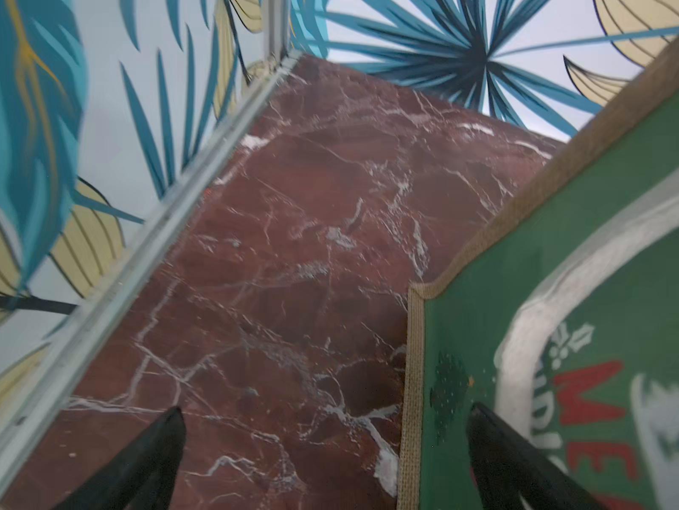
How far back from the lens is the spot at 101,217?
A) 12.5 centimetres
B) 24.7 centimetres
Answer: B)
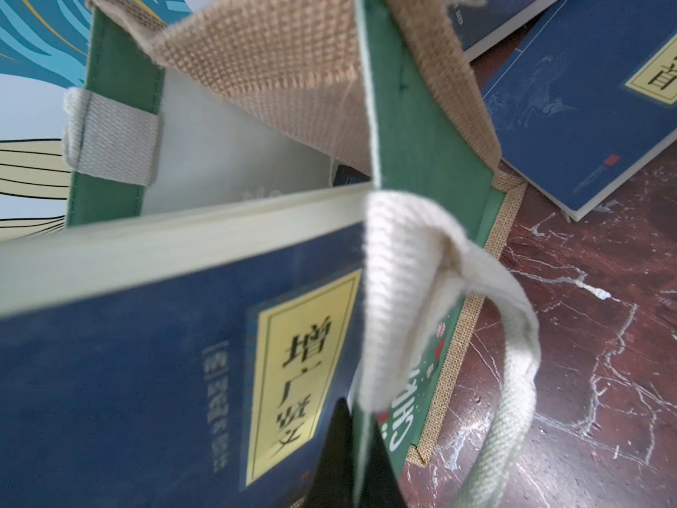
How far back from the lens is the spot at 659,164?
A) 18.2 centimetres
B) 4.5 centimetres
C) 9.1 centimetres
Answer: A)
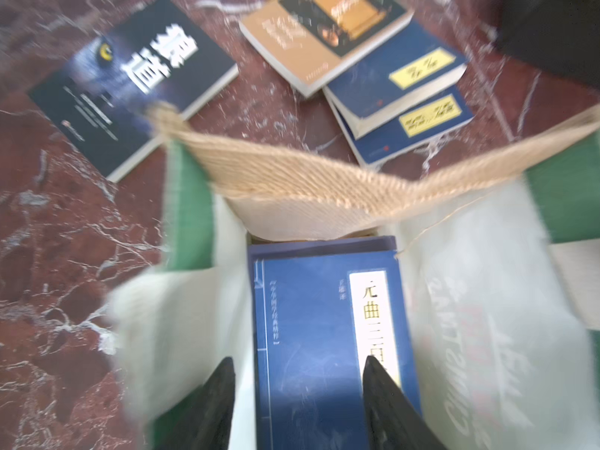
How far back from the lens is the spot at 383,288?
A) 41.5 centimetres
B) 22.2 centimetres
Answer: B)
